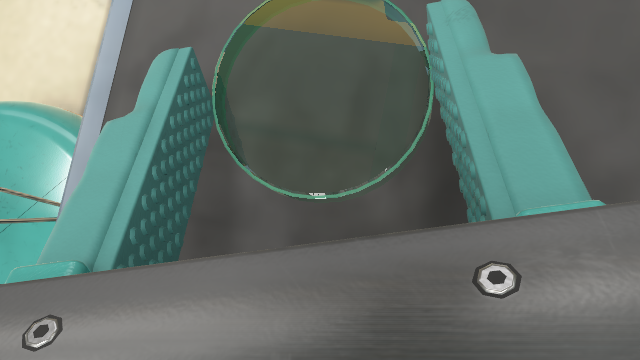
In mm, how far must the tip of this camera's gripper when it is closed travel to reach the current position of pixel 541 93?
67

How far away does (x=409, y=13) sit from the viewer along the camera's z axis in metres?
0.18

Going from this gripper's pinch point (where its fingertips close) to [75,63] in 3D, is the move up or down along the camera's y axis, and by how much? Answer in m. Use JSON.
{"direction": "up", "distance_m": 0.201}

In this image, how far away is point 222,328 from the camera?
0.06m

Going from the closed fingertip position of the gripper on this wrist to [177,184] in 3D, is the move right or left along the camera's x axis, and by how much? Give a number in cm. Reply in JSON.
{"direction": "left", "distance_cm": 2.9}

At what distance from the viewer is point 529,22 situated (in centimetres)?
17.1

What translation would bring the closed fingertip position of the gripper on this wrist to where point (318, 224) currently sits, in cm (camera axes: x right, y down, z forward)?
(0.1, 4.4, 2.2)

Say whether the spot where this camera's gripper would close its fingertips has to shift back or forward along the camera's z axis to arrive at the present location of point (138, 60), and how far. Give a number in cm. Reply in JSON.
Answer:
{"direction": "forward", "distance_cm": 3.9}

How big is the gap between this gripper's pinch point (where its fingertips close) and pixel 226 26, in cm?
4.9

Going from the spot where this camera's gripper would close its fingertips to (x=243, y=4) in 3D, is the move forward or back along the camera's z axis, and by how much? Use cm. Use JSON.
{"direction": "forward", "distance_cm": 3.6}

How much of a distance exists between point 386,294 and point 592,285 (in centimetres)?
2.0

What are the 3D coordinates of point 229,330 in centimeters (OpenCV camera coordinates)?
(-0.9, 1.6, 6.2)

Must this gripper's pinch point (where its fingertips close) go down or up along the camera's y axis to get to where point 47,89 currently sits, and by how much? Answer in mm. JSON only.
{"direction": "up", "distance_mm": 150}

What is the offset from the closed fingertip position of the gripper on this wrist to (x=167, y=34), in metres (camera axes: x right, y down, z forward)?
(-0.047, -0.016, 0.039)

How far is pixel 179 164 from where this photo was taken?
0.13m

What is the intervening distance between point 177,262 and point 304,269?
1.6cm

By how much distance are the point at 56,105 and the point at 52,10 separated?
0.20 metres

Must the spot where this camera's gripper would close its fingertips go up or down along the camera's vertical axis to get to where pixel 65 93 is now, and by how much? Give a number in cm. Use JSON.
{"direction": "up", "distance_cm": 14.1}

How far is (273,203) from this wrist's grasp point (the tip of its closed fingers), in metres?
0.05

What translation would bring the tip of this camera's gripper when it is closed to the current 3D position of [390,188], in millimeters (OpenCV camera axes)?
(22, 33, 21)
